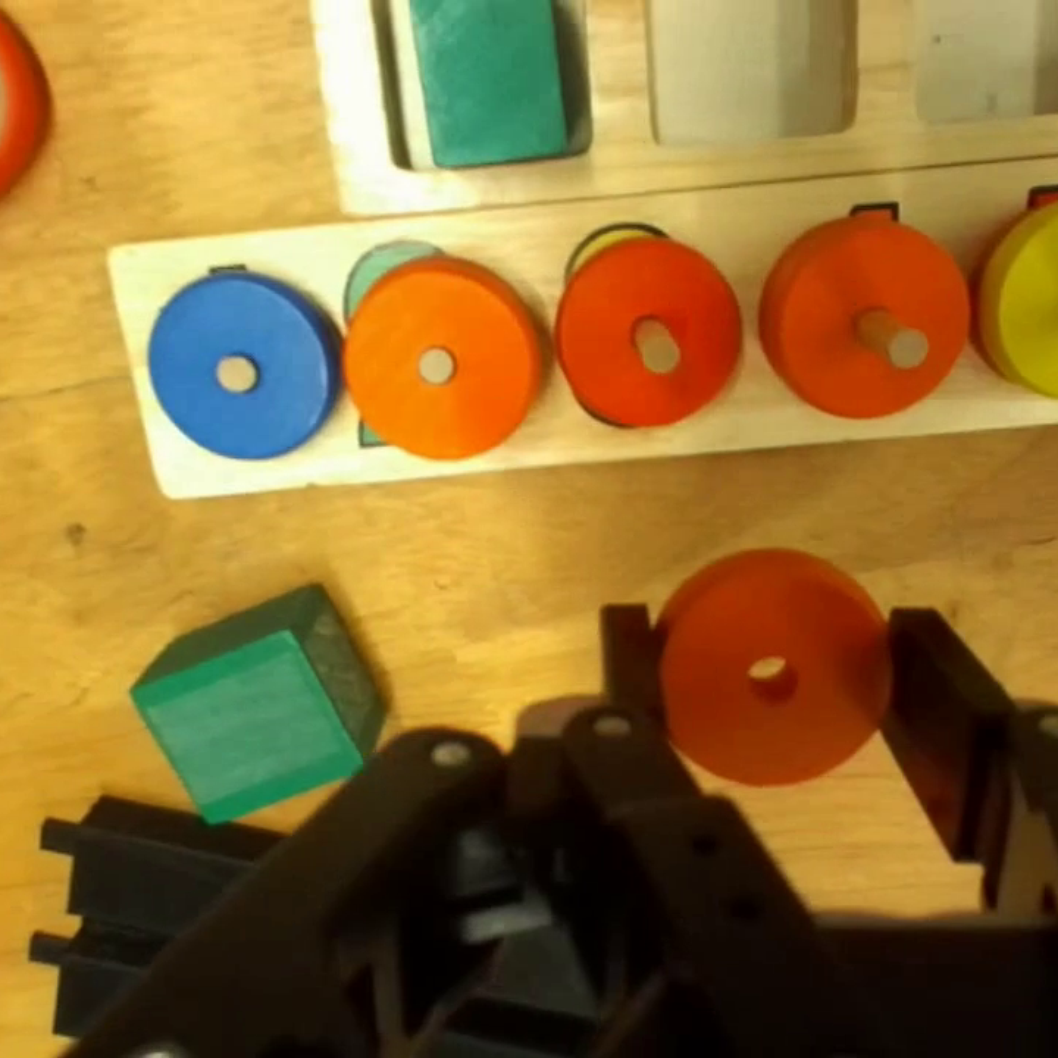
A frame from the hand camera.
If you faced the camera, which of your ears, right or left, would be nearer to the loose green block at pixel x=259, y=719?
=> right
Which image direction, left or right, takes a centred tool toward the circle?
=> right
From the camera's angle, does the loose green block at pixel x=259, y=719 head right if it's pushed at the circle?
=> yes
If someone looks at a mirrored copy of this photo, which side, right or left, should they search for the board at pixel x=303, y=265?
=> right
